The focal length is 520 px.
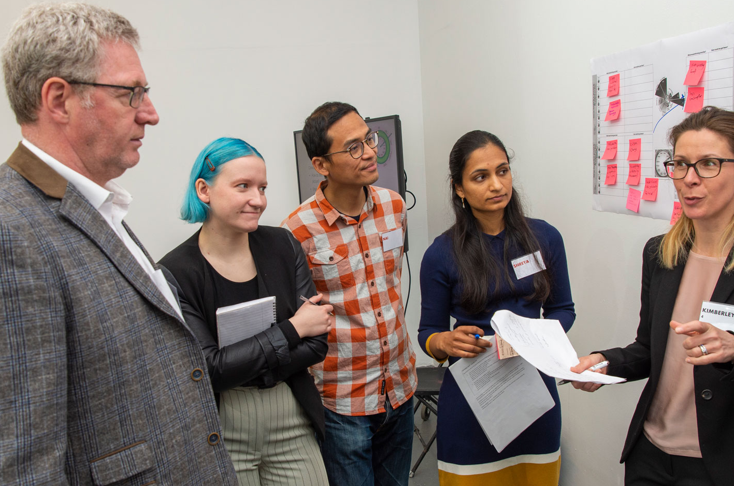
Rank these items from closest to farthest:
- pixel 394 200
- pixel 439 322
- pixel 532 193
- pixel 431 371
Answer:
pixel 439 322, pixel 394 200, pixel 532 193, pixel 431 371

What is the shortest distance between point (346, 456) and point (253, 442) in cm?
43

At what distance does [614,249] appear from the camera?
2.05 meters

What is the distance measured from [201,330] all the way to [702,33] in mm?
1708

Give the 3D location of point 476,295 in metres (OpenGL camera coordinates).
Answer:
(0.35, -0.16, -1.64)

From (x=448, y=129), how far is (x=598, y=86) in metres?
1.57

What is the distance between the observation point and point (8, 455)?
2.46 feet

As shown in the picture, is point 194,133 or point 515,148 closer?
point 515,148

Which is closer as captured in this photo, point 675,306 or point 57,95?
point 57,95

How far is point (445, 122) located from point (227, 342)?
2571 millimetres

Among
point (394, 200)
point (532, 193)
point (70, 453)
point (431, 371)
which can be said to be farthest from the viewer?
point (431, 371)

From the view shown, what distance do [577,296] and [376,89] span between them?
2.25 meters

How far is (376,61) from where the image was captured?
3844 mm

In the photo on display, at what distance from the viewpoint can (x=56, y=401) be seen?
2.63 ft

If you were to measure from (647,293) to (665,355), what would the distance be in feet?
0.62

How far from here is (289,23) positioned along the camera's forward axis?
144 inches

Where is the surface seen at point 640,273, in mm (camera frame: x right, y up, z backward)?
(1029, -113, -1929)

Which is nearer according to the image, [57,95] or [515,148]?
[57,95]

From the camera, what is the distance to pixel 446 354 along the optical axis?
1.67 metres

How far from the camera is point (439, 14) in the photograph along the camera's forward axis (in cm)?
347

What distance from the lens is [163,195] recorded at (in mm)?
3619

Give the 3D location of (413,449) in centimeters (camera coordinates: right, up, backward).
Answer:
(29, -128, -324)

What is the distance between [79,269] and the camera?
873mm
